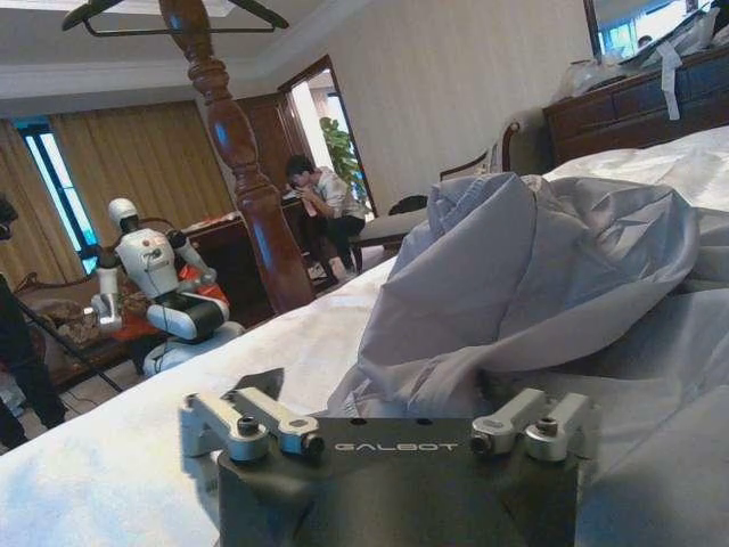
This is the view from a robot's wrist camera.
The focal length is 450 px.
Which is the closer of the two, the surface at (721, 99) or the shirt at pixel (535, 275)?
the shirt at pixel (535, 275)
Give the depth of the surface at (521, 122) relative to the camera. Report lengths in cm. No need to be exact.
about 276 cm
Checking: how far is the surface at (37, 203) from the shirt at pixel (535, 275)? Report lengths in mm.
about 5009 mm
